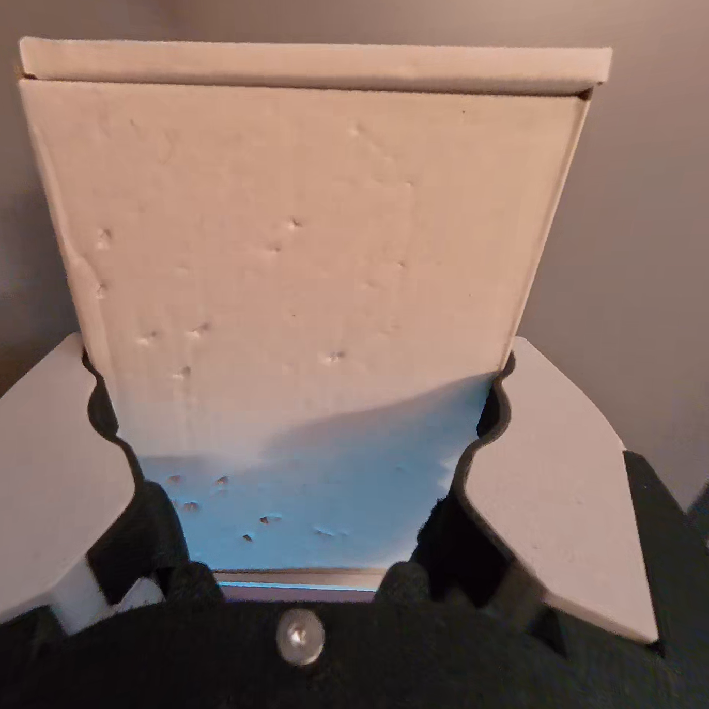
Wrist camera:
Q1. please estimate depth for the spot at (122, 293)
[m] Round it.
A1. 0.09 metres.

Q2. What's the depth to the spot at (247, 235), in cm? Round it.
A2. 8 centimetres.

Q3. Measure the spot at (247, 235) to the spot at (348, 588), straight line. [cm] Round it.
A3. 13 centimetres.

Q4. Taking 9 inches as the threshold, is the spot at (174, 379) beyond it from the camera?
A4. No.

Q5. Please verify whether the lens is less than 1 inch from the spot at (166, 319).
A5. No.

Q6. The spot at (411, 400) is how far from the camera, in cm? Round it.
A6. 11 centimetres.

